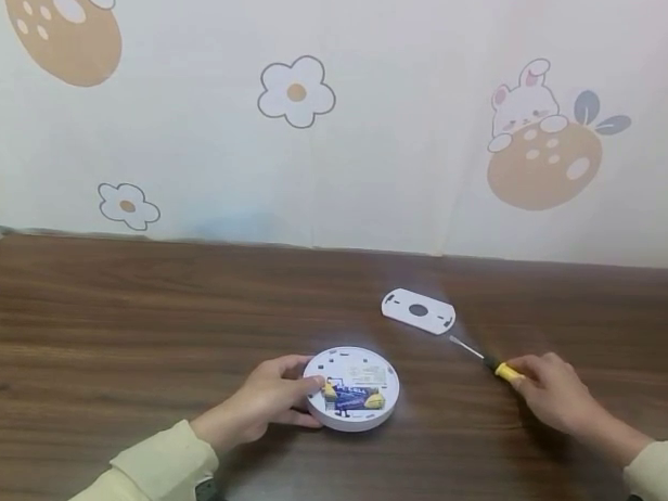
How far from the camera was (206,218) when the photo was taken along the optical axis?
691 mm

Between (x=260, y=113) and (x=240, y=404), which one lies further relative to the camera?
(x=260, y=113)

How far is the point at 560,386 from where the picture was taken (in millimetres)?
479

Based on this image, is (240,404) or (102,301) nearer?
(240,404)

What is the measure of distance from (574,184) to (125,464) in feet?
2.005

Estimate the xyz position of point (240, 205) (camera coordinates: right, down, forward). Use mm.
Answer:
(-126, -66, 679)

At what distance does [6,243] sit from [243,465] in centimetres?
50.9

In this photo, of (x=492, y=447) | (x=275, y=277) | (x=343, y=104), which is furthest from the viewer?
(x=275, y=277)

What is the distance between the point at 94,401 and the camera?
0.500m

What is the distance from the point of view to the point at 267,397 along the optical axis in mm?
426

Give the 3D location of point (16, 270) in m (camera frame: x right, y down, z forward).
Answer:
(-0.429, 0.029, 0.663)

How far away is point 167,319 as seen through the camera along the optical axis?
0.603 metres

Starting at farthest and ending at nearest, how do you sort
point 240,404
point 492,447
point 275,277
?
point 275,277, point 492,447, point 240,404

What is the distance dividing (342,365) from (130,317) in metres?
0.275

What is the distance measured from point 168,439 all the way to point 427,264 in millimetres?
450

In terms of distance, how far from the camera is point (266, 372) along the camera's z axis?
0.463 m

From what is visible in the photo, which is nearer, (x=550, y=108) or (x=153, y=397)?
(x=153, y=397)

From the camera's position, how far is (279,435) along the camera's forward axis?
1.613 ft

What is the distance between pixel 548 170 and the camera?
2.140 feet

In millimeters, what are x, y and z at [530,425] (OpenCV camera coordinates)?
(203, 202, 520)

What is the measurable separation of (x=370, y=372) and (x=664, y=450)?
0.823 feet

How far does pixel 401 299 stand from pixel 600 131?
31.5 centimetres

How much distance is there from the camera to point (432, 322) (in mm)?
627
